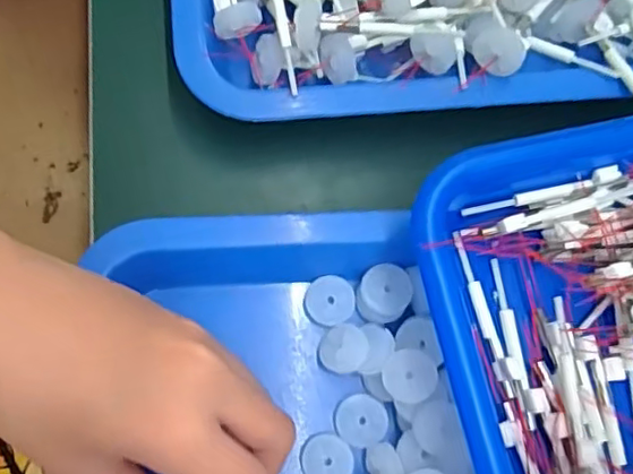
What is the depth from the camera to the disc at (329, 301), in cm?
29.5
